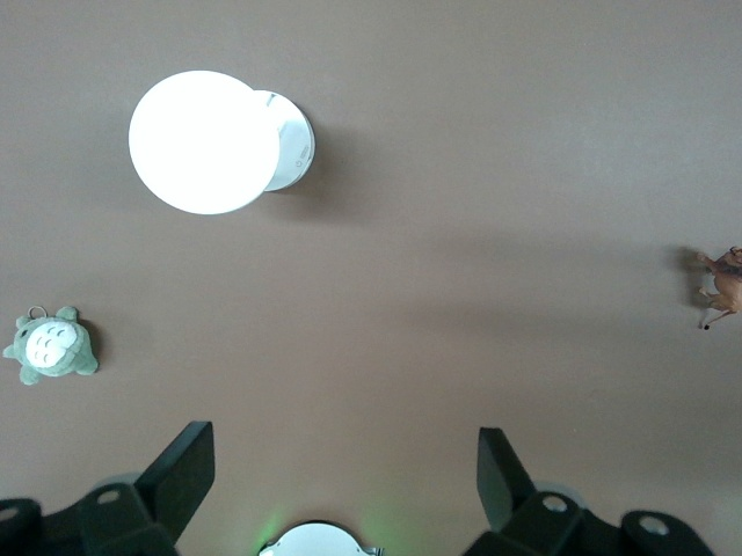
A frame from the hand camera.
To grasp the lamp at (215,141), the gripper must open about 4.4in.
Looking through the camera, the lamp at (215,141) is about 14.1in away.
